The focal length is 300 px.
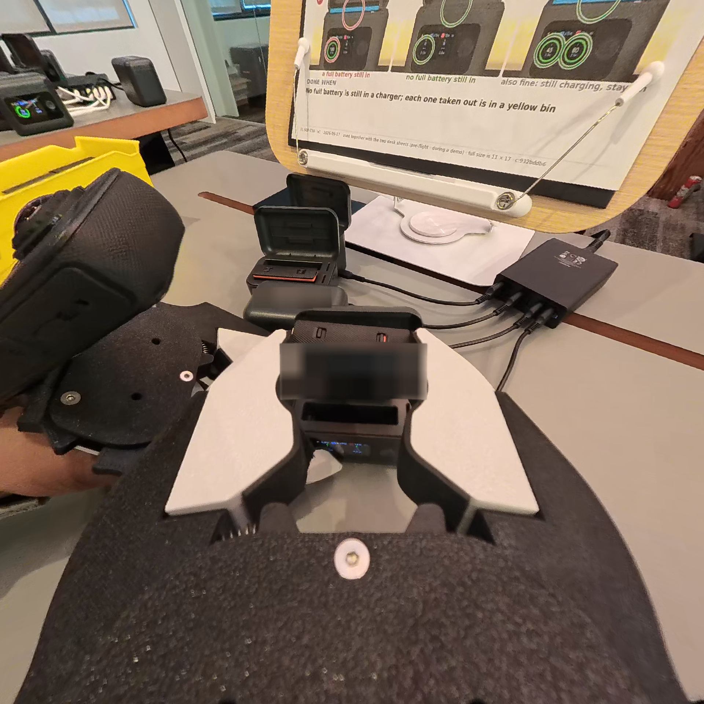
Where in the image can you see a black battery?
[350,335]

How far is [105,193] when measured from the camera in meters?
0.074

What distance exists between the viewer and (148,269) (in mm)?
77

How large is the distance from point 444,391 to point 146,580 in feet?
0.263

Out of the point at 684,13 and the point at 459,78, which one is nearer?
the point at 684,13

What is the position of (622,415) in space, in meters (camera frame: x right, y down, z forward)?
(0.198, 0.047, 0.216)

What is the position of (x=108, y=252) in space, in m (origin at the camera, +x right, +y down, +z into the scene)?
(-0.057, -0.024, 0.070)

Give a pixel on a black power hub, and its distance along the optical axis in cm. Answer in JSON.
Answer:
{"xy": [556, 274], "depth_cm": 28.2}

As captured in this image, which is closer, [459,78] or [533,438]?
[533,438]

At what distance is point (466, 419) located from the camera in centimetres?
8.1

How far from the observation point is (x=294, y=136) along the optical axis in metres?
0.297

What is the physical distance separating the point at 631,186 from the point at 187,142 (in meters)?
3.919

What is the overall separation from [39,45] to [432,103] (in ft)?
13.817

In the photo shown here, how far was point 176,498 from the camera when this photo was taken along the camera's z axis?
0.204ft

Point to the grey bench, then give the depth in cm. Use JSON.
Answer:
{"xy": [609, 381], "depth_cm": 23.5}

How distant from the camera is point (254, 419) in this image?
0.081 m

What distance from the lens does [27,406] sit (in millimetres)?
111

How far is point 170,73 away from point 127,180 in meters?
4.759

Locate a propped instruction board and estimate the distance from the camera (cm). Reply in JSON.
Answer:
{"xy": [457, 95], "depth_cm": 21.9}

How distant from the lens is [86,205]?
70mm

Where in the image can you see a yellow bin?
[76, 164]

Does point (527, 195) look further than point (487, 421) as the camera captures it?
Yes
